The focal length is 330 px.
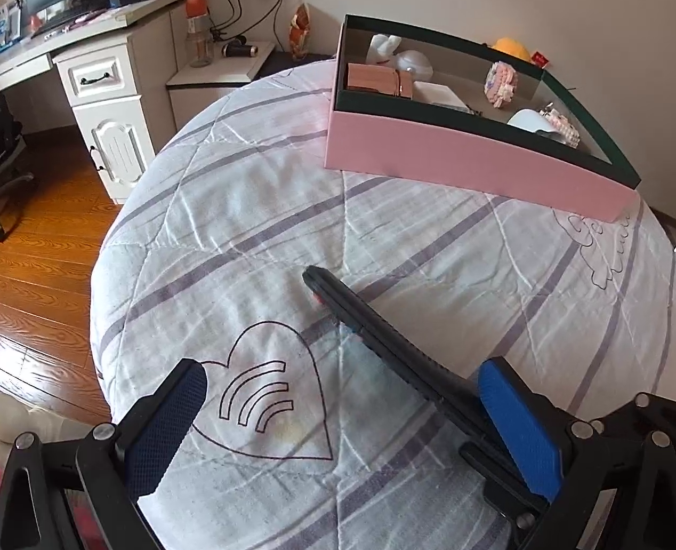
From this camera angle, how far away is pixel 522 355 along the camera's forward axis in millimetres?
155

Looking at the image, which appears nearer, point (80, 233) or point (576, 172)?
point (576, 172)

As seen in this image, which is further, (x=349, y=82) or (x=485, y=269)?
(x=349, y=82)

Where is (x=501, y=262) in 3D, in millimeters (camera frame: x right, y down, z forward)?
(103, -7, 189)

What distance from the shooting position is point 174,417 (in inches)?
3.33

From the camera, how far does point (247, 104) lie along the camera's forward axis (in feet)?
0.825

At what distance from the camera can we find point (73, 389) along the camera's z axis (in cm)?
70.8

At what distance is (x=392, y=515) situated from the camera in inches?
4.20

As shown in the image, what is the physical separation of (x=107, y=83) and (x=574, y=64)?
1.820m

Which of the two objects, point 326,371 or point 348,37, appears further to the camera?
point 348,37

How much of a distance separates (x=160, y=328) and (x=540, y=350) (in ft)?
0.660

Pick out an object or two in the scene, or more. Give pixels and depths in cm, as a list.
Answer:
- white desk (97, 75): 61.5 cm
- striped bedspread (251, 214): 18.3 cm
- pink box (465, 166): 21.0 cm

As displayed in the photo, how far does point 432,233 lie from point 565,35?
1.513 m

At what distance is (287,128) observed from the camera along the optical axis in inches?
9.31

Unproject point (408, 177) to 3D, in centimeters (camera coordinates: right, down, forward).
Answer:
(5.0, -6.9, 22.2)

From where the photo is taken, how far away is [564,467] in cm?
5.4

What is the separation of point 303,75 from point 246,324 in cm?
27.3

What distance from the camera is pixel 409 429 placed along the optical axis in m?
0.129
